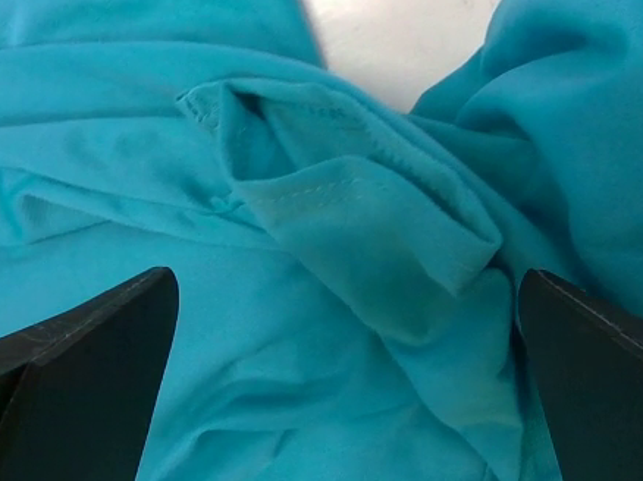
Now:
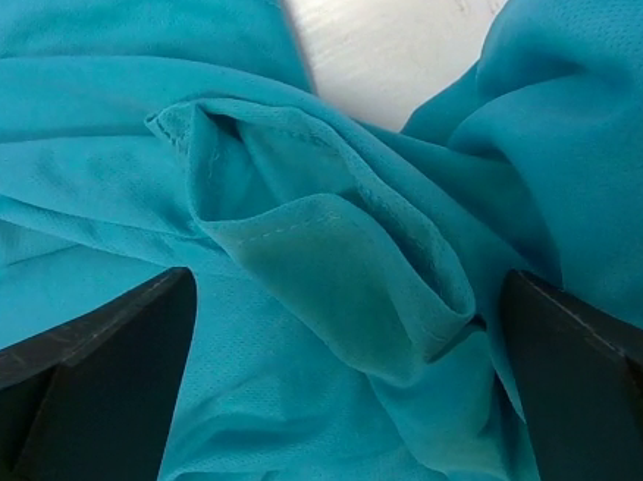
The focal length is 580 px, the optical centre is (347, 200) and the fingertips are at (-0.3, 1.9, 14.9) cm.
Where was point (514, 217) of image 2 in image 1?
[523, 181]
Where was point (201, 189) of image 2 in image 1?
[232, 155]
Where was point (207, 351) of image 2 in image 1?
[229, 316]
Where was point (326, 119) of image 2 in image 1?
[347, 91]
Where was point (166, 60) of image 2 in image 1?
[192, 45]
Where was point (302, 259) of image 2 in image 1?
[325, 221]
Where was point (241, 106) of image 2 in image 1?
[266, 84]
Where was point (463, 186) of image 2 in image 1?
[474, 155]
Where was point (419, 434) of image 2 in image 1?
[433, 390]
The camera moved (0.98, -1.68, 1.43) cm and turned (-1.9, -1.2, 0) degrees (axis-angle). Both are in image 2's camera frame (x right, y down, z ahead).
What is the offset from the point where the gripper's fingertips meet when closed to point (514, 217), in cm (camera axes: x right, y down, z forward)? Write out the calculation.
In image 1: (523, 181)
Lens distortion: small
Without the rotation = (523, 181) rotated by (1.9, 1.2, 0) degrees = (537, 162)
Parallax in y = 162 − 217 = -55 px
Pixels from centre = 162 − 200 = -38 px
Depth = (focal length × move down − pixels from centre × move ahead) ÷ parallax = (580 × (-1.68) − (-38) × 1.43) ÷ (-55) = (-974.4 − (-54.34)) ÷ (-55) = -920.06 ÷ (-55) = 16.7 cm
Right of the camera = (x − centre x) × depth ÷ focal length = (514 − 347) × 16.7 ÷ 580 = 4.8 cm
Down from the camera = (y − centre y) × depth ÷ focal length = (217 − 200) × 16.7 ÷ 580 = 0.5 cm
From the fingertips = (right, down, depth) − fingertips = (4.8, 0.5, 16.7) − (-0.3, 1.9, 14.9) = (5.1, -1.4, 1.8) cm
Is that point where the fingertips would close? no
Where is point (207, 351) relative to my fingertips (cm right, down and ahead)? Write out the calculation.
In image 1: (229, 316)
Lens distortion: small
Without the rotation = (229, 316) rotated by (1.9, 1.2, 0) degrees = (242, 296)
Parallax in y = 296 − 351 = -55 px
Pixels from centre = 296 − 200 = 96 px
Depth = (focal length × move down − pixels from centre × move ahead) ÷ parallax = (580 × (-1.68) − 96 × 1.43) ÷ (-55) = (-974.4 − 137.28) ÷ (-55) = -1111.68 ÷ (-55) = 20.2 cm
Right of the camera = (x − centre x) × depth ÷ focal length = (207 − 347) × 20.2 ÷ 580 = -4.9 cm
Down from the camera = (y − centre y) × depth ÷ focal length = (351 − 200) × 20.2 ÷ 580 = 5.3 cm
From the fingertips = (right, down, depth) − fingertips = (-4.9, 5.3, 20.2) − (-0.3, 1.9, 14.9) = (-4.6, 3.4, 5.3) cm
Is that point where the fingertips would close? no
